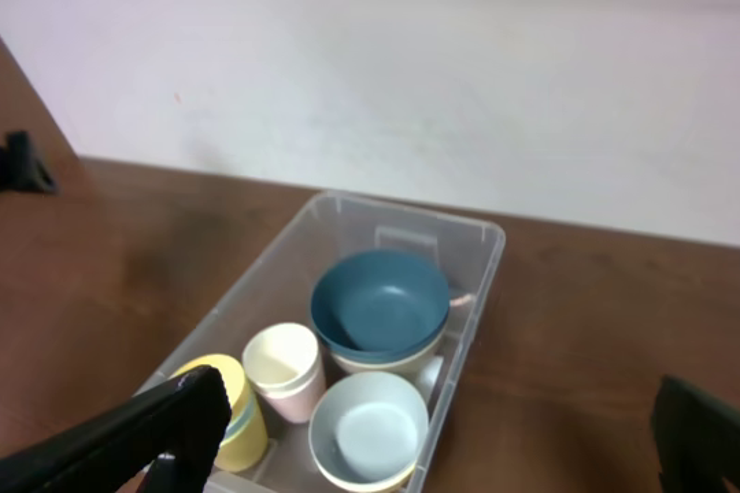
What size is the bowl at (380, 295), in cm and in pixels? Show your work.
Physical span: about 16.8 cm
Edges: (311, 307), (448, 307)
Span in the image = 448 - 311 = 137 px
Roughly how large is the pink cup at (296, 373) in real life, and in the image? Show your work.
Physical span: about 9.7 cm
Edges: (257, 334), (320, 397)
Span in the image = sqrt((320 - 257)^2 + (397 - 334)^2) = 89 px
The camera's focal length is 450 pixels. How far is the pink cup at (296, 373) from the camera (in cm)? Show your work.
Depth = focal length * physical span / span in the image = 450 * 9.7 / 89 = 49.0 cm
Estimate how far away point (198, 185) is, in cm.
91.1
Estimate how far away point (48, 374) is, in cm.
58.7
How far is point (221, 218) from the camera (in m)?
0.825
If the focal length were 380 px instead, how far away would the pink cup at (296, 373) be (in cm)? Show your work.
Depth = focal length * physical span / span in the image = 380 * 9.7 / 89 = 41.4 cm
